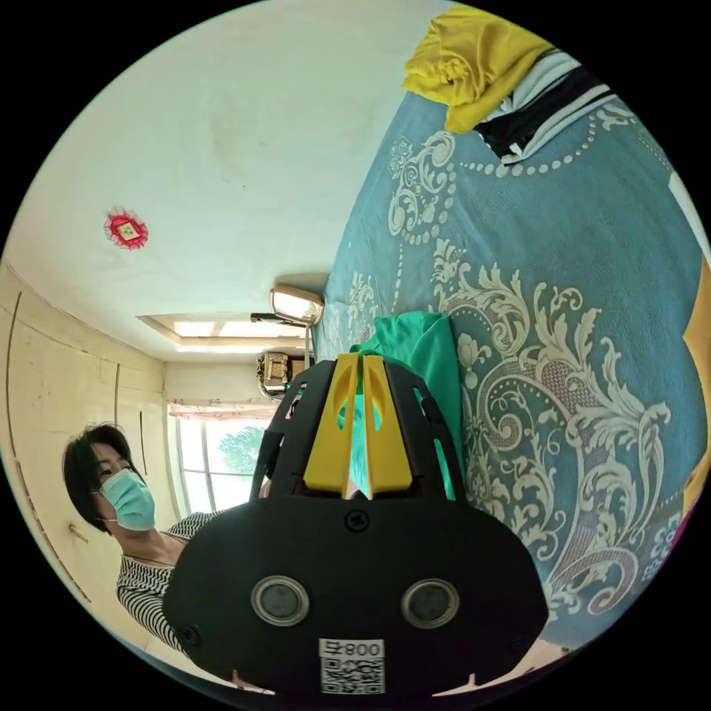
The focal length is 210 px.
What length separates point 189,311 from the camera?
1.586 metres

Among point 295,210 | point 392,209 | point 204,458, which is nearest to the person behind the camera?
point 392,209

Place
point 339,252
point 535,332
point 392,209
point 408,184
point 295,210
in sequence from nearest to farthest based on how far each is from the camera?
point 535,332, point 408,184, point 392,209, point 295,210, point 339,252

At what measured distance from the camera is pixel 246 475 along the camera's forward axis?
3675 mm

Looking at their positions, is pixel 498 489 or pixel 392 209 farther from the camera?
pixel 392 209

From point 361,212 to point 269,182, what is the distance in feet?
1.307

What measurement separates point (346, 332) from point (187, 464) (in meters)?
5.143

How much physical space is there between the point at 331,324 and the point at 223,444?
415.3 centimetres

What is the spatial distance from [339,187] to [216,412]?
429.7 cm

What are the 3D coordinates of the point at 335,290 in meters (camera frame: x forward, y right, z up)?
(1.087, -0.122, 0.387)

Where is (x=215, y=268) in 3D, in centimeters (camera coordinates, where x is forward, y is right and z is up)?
(108.1, -92.8, 60.5)

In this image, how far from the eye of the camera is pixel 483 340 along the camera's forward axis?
22.4cm

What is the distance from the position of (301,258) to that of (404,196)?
0.875m

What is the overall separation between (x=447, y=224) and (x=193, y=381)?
4.734 meters

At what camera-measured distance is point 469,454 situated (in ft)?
0.763

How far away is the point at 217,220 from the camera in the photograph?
0.723 metres

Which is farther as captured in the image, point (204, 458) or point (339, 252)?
point (204, 458)

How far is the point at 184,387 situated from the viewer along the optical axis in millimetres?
3348

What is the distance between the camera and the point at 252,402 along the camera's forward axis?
367.7 cm

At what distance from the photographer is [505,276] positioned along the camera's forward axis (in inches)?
7.31

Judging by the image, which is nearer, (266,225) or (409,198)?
(409,198)

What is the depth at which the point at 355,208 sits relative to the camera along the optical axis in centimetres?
72.6

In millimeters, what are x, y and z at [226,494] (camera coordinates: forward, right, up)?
(3494, -2927, -2928)
